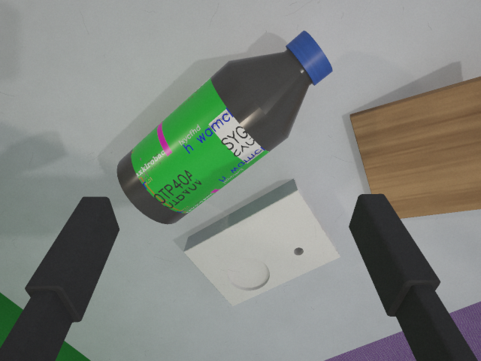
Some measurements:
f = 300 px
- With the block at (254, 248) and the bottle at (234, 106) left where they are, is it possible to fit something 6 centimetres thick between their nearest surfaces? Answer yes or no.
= no
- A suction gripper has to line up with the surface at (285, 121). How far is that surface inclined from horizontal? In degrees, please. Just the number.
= 47
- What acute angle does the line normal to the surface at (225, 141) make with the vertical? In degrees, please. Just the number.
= 2
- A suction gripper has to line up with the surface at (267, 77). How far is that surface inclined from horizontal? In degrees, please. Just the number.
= 40
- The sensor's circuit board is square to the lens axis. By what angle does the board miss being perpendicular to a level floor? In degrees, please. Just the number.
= 65
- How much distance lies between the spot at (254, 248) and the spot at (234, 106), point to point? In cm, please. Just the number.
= 13
